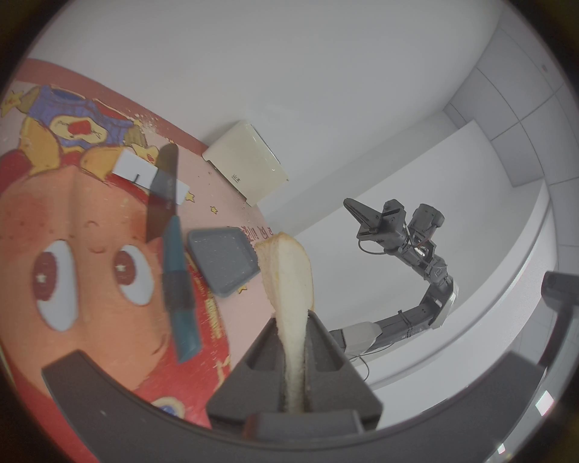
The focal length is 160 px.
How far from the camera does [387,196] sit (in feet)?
3.333

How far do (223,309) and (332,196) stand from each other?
4.142 feet

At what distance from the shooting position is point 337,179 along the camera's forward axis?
1.282m

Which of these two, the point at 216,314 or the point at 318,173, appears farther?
the point at 318,173

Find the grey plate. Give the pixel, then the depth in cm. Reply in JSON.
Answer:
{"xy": [223, 259], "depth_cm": 23.7}

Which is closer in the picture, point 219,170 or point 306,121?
point 219,170

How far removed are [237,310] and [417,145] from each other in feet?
5.799

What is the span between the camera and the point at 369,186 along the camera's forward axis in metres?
1.057

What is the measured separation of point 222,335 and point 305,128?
0.769m

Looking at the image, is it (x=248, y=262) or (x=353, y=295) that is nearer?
(x=248, y=262)

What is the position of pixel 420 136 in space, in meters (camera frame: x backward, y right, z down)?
(-1.060, 1.215, -0.896)

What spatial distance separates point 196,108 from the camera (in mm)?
310

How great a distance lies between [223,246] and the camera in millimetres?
257

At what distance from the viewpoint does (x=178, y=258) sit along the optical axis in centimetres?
11.9

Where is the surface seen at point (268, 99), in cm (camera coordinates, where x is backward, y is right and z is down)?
(-40.8, -7.2, -42.2)

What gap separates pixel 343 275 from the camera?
1.173 m

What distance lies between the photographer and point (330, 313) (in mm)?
1222

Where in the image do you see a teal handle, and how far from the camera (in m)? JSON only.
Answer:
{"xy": [176, 290], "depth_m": 0.107}

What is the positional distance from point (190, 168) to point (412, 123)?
174.5 cm
